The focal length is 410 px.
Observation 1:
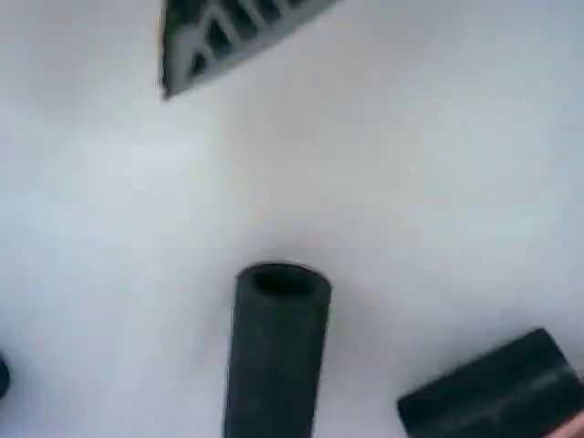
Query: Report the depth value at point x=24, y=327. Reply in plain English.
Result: In this image, the depth of point x=24, y=327 is roughly 15.0 cm.
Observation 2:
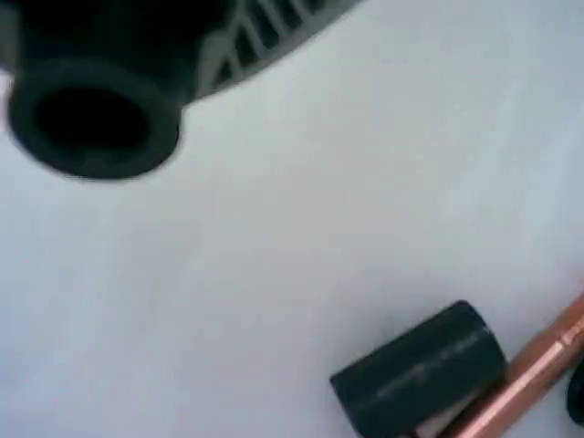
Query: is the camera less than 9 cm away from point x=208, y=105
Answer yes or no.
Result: no
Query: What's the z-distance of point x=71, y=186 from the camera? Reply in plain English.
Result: The camera sees point x=71, y=186 at a depth of 21.4 cm.
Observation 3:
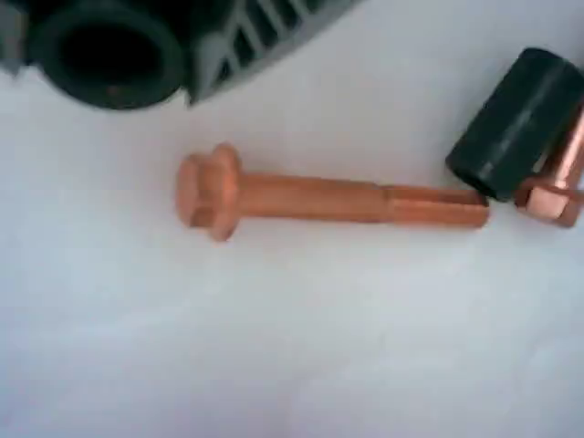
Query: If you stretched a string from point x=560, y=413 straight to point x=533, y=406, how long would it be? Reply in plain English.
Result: From point x=560, y=413 to point x=533, y=406 it is 1.0 cm.
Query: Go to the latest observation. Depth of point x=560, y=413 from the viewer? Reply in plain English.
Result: The z-distance from the camera to point x=560, y=413 is 15.7 cm.
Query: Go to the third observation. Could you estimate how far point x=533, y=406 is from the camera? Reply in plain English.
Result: Point x=533, y=406 is at a depth of 16.0 cm.
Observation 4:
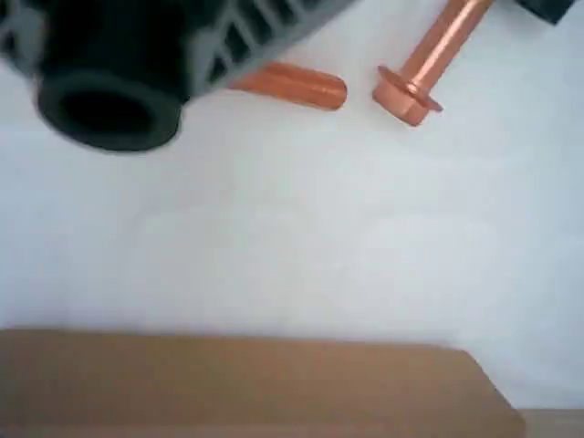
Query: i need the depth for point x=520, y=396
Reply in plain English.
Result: In camera coordinates, point x=520, y=396 has a depth of 18.6 cm.
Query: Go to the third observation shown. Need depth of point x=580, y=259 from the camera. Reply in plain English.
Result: The camera's distance to point x=580, y=259 comes out to 16.7 cm.
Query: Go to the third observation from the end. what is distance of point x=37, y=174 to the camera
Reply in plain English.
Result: Looking through the camera, point x=37, y=174 is about 21.5 cm away.
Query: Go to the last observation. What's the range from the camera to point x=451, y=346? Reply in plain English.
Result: The depth of point x=451, y=346 is 18.3 cm.
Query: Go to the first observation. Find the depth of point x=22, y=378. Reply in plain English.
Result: From the look of it, point x=22, y=378 is 14.9 cm from the camera.
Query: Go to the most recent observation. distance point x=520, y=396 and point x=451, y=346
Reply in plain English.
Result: From point x=520, y=396 to point x=451, y=346 it is 4.0 cm.
